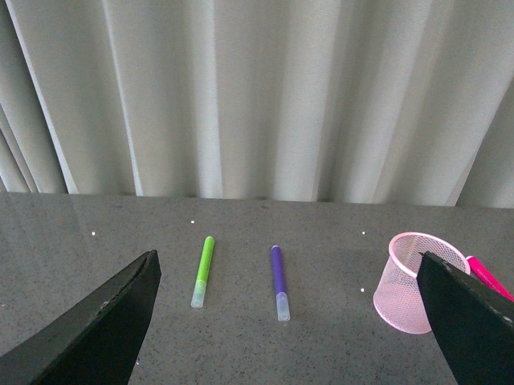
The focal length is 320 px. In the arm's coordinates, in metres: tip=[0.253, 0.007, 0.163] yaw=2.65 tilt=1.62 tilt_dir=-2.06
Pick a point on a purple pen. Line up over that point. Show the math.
Purple pen: at (279, 281)
Where the gripper would land: below the image
Error right in the image ≈ 0.030 m
Error up in the image ≈ 0.268 m
Image right, in the arm's axes = (cos(yaw), sin(yaw)) = (cos(2.65), sin(2.65)) = (-0.882, 0.472)
Image up, in the arm's axes = (-sin(yaw), cos(yaw)) = (-0.472, -0.882)
Move = error right * image right + error up * image up = 0.030 * (-0.882, 0.472) + 0.268 * (-0.472, -0.882) = (-0.153, -0.222) m
New position = tip + move = (0.253, 0.007) + (-0.153, -0.222) = (0.100, -0.215) m
Distance to move = sqrt((-0.153)^2 + (-0.222)^2) = 0.270 m
Already lined up (within 0.02 m)? 0.270 >= 0.02, so no
